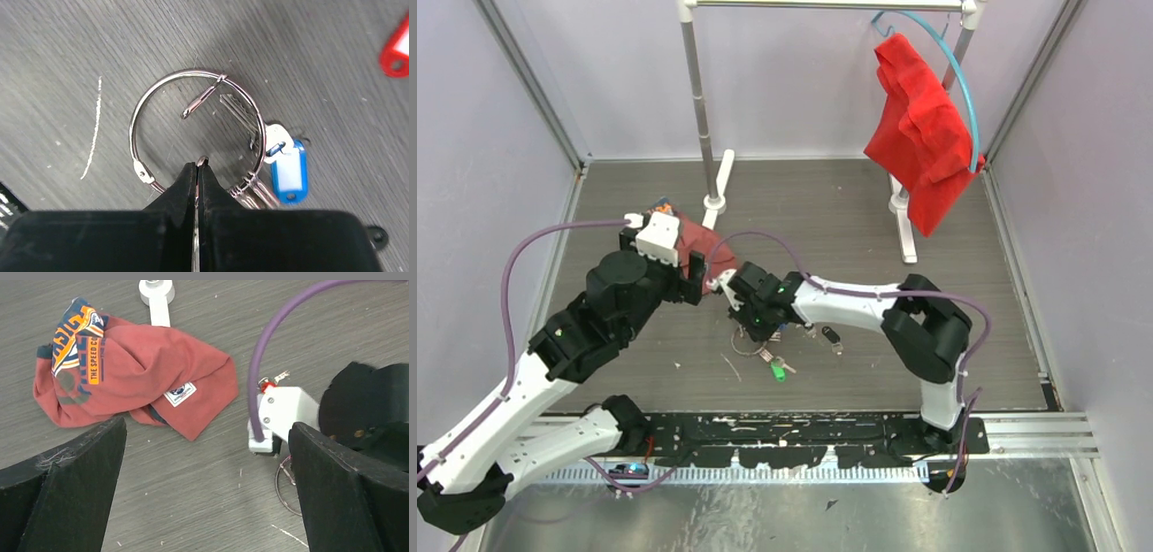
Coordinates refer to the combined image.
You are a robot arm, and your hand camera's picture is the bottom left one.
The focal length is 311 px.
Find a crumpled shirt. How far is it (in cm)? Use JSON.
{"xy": [156, 369], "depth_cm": 37.9}
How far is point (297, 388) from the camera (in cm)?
26.6
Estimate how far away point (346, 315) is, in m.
0.49
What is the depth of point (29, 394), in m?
0.49
